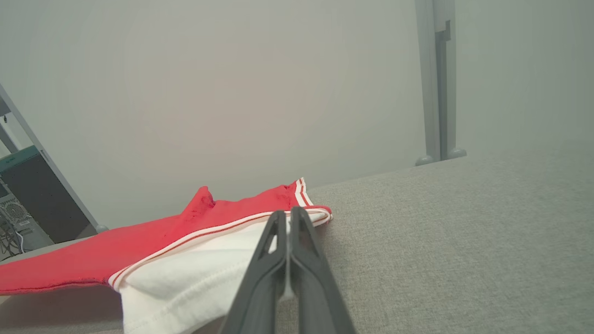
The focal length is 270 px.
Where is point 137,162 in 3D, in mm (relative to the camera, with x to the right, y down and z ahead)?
(-395, -12, 649)

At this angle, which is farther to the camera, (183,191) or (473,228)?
(183,191)

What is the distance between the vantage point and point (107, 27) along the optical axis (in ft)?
1.721

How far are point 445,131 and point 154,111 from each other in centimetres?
64.9

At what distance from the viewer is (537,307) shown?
0.159 m

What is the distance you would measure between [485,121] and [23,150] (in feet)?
5.035

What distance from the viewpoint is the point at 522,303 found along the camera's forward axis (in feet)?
0.536

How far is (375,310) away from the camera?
18.0 cm

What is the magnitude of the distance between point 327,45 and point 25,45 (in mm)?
648

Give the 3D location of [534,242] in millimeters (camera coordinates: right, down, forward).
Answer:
(174, 56, 200)

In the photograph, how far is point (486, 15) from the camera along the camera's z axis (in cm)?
50.6

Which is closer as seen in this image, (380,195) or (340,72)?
(380,195)

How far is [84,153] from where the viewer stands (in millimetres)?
635

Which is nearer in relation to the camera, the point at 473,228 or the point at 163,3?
the point at 473,228

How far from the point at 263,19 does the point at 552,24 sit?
1.788ft

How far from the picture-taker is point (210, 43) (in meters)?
0.538

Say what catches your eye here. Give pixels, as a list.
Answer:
- white sleeve (181, 287)

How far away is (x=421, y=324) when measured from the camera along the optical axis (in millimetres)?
166
